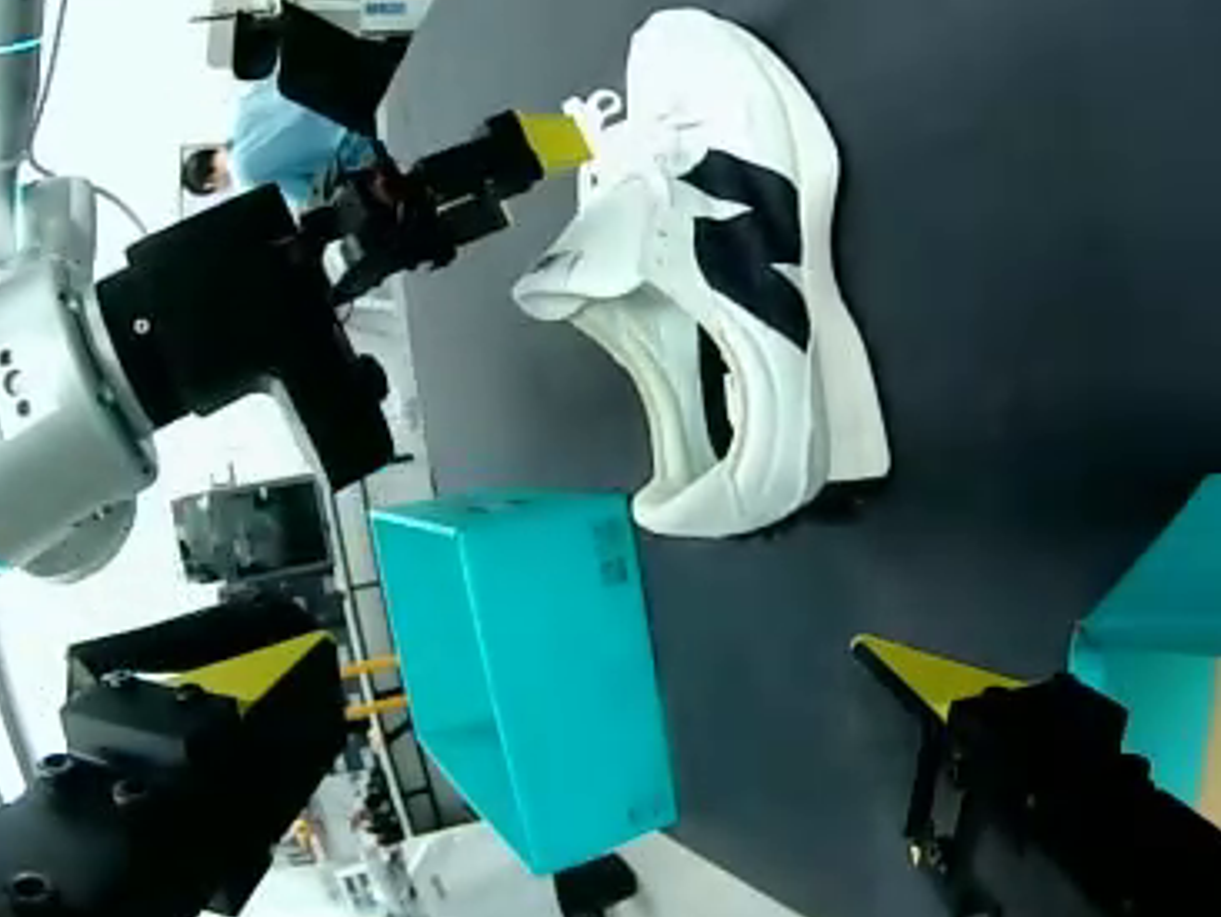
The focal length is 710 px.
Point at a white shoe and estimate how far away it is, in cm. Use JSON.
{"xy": [708, 185], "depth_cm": 32.3}
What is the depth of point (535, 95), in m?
0.61
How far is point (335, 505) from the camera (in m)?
2.61
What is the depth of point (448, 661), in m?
0.81
